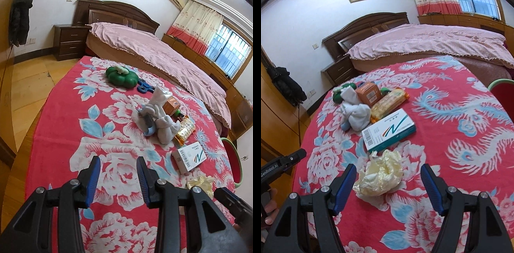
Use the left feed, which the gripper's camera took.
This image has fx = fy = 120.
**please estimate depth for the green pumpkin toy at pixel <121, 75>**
29.3 centimetres

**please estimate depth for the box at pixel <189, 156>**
21.3 centimetres

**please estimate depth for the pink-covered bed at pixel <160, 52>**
127.2 centimetres

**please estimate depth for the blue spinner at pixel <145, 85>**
34.0 centimetres

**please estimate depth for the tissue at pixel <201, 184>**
17.1 centimetres

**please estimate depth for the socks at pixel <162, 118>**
21.5 centimetres

